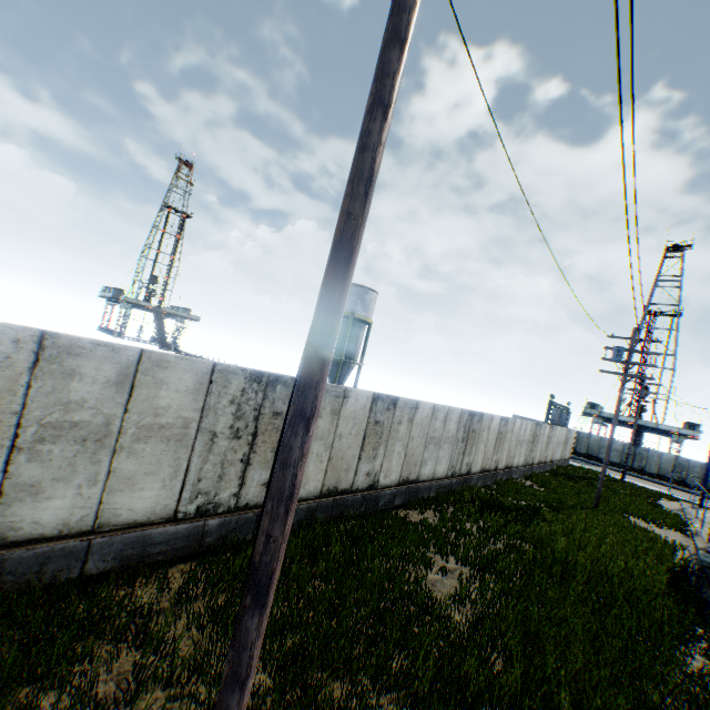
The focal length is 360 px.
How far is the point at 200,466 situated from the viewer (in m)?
6.62

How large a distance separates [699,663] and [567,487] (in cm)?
1615

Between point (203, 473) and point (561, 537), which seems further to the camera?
point (561, 537)

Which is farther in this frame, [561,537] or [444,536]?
[561,537]

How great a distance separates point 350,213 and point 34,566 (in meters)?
6.47

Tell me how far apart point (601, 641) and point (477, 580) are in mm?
2525

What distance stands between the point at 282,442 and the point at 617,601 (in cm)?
984

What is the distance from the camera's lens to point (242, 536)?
7.35m

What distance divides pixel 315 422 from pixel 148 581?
554 centimetres

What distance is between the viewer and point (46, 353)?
15.6 feet

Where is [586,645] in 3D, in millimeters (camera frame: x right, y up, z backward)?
(4451, -5583, -6832)

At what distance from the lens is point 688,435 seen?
156 feet

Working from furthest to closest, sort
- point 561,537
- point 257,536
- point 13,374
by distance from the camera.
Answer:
point 561,537 > point 13,374 > point 257,536

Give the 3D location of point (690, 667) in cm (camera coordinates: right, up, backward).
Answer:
(691, -643, -731)

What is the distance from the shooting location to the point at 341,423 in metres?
9.34

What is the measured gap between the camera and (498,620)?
6.58m

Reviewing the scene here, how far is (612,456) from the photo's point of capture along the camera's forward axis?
4556 centimetres

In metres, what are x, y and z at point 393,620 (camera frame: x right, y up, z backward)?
(0.62, -4.33, -5.79)

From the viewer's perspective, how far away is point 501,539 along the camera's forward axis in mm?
11664

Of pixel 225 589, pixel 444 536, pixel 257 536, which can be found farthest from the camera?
pixel 444 536

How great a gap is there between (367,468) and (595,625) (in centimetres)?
604

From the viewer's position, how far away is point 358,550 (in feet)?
26.1

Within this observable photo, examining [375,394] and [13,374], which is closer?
[13,374]
